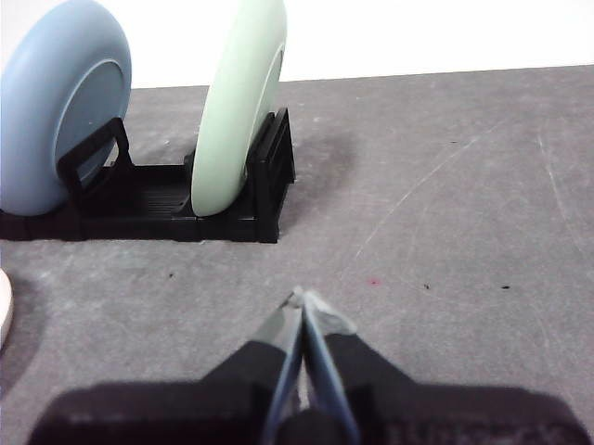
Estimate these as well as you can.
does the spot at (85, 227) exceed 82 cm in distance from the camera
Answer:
no
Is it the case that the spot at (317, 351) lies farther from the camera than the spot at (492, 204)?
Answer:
no
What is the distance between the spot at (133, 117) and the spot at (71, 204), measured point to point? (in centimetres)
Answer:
33.3 cm
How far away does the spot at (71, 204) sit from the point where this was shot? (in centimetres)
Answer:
37.1 cm
